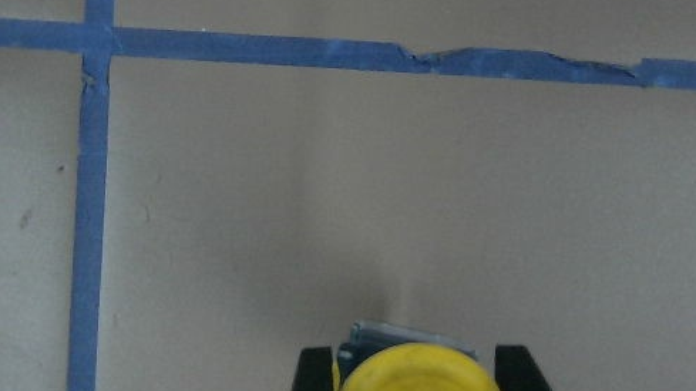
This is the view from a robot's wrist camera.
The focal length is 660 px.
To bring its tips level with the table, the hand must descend 70 mm.
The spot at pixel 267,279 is 0 mm above the table.
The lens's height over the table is 228 mm.
